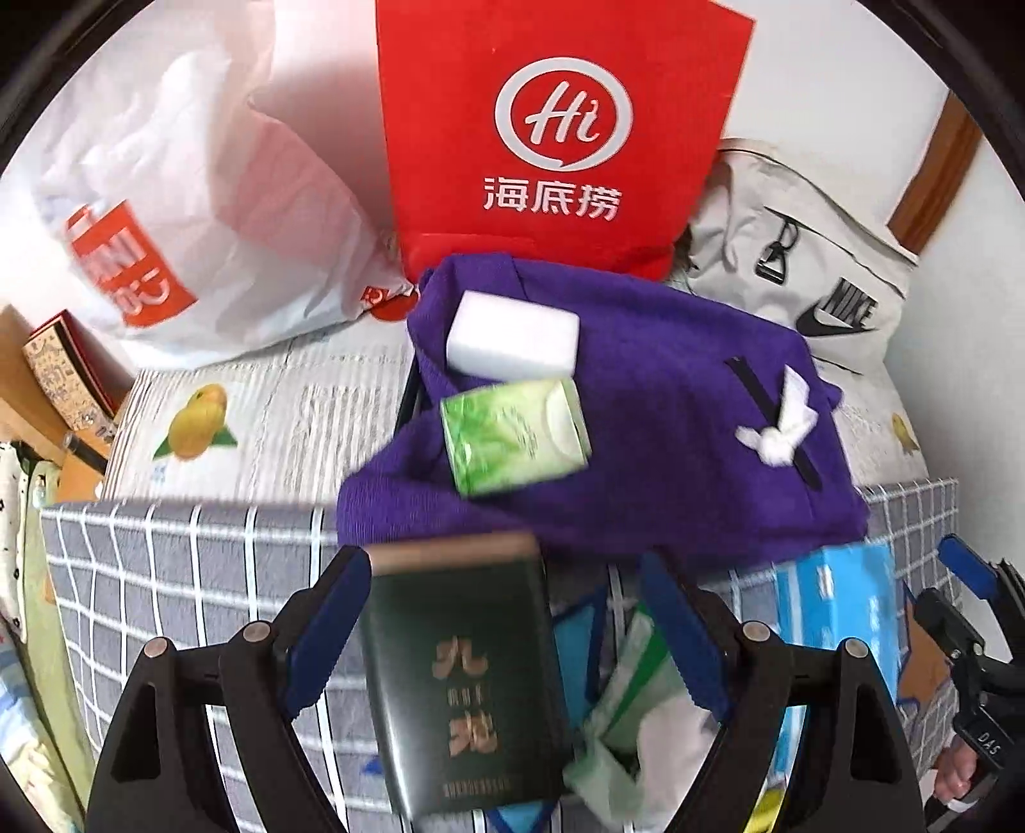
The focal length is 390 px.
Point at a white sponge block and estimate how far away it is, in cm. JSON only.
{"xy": [513, 333], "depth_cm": 24.1}
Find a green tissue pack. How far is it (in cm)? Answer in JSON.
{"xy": [516, 436], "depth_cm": 20.7}
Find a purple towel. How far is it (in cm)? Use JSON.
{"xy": [640, 410], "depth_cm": 26.1}
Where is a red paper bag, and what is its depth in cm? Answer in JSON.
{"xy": [558, 128], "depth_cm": 18.5}
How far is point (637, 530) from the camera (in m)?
0.219
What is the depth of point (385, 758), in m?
0.114
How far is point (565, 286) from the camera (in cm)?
28.4
